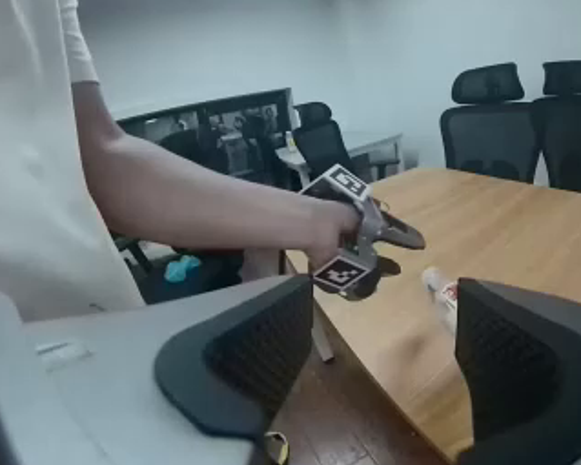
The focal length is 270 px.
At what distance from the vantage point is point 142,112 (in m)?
2.230

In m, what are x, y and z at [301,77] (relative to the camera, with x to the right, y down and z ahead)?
(0.029, -1.398, 2.316)

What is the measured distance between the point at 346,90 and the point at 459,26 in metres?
1.452

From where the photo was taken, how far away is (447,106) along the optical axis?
1.395 meters

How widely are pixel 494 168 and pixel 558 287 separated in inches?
25.65

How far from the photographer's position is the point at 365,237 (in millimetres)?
352

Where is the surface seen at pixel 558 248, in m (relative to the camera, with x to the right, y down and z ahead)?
(0.490, 0.065, 0.371)

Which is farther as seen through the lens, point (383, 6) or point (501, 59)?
point (383, 6)

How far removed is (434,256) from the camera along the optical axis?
1.700 feet

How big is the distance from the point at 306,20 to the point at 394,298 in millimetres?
2620

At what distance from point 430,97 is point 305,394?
179.3cm

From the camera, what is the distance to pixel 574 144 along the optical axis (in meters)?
0.640

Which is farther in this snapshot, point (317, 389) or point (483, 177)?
point (317, 389)

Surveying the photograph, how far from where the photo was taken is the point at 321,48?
87.89 inches

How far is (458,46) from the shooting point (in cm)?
111.7

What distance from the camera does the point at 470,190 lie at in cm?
69.1

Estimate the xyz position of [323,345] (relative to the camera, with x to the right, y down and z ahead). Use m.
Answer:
(0.106, 0.430, 1.067)

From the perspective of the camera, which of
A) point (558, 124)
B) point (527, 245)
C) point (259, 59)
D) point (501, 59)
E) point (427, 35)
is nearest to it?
point (527, 245)

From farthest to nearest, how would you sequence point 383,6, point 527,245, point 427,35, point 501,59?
point 383,6, point 427,35, point 501,59, point 527,245

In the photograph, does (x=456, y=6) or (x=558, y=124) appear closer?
(x=558, y=124)

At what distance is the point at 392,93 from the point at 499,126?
137.2 cm

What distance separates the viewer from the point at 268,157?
1.940 metres

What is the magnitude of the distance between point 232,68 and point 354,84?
45.54 inches
